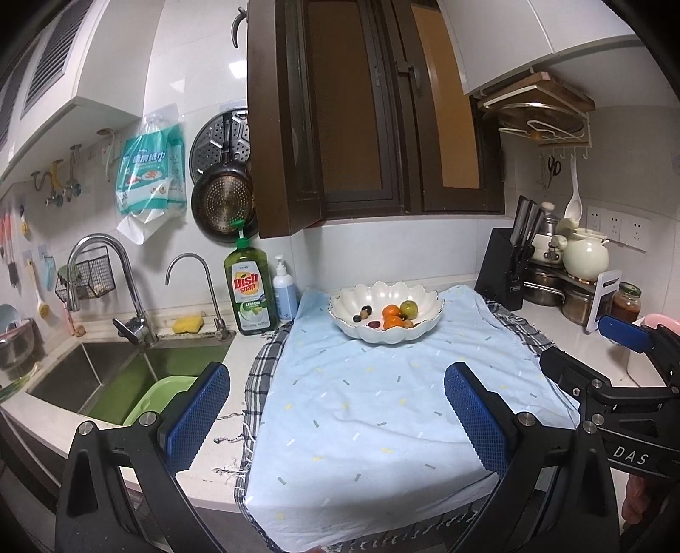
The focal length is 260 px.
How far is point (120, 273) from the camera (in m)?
0.665
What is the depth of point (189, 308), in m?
0.738
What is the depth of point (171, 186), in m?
0.559
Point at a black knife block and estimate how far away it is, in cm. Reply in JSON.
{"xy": [499, 281], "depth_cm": 64.2}
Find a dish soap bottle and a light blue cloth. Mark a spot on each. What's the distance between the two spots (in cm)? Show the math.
Dish soap bottle: pixel (246, 267), depth ≈ 60.1 cm
Light blue cloth: pixel (362, 446), depth ≈ 31.4 cm
Offset in the image plane ≈ 36.9 cm
Depth offset = 60.1 − 31.4 = 28.7 cm
Total distance = √(offset in the image plane² + depth offset²) = √(36.9² + 28.7²) = 46.7 cm
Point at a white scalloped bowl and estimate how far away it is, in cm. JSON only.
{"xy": [378, 296], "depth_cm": 74.2}
